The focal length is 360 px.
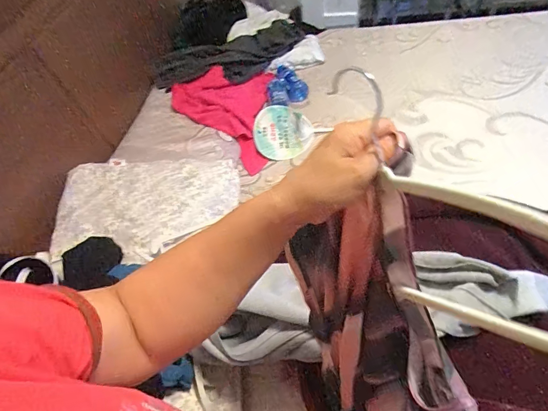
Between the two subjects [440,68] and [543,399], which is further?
[440,68]

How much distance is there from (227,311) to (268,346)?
0.379 m

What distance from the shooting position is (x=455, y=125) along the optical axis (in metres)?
1.177

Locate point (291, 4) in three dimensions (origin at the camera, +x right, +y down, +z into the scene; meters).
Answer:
(0.097, -1.134, 2.051)

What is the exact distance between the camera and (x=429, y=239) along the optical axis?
0.783 metres

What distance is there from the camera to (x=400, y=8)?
2.048 meters

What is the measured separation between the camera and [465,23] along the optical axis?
1.468 m

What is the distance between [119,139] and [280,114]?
0.550m

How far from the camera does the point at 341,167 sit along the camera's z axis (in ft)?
0.934

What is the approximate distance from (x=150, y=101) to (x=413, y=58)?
3.415 feet

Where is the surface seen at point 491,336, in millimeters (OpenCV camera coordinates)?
(396, 238, 663)

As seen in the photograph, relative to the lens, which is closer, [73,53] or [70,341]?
[70,341]

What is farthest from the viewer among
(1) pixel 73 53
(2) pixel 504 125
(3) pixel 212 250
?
(2) pixel 504 125

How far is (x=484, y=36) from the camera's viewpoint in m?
1.428

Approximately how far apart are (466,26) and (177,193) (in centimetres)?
133.0

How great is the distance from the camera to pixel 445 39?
56.70 inches

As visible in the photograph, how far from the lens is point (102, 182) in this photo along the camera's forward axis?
3.257 ft

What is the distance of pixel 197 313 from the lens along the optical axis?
32.7 centimetres

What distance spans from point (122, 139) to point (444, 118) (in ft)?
3.466

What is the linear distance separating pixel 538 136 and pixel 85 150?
1413 mm

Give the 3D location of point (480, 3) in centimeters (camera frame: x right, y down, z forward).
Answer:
(116.6, -113.7, 205.1)

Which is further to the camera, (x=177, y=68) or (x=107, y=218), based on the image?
(x=177, y=68)

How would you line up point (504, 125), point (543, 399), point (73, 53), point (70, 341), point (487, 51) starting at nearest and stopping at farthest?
point (70, 341), point (543, 399), point (73, 53), point (504, 125), point (487, 51)
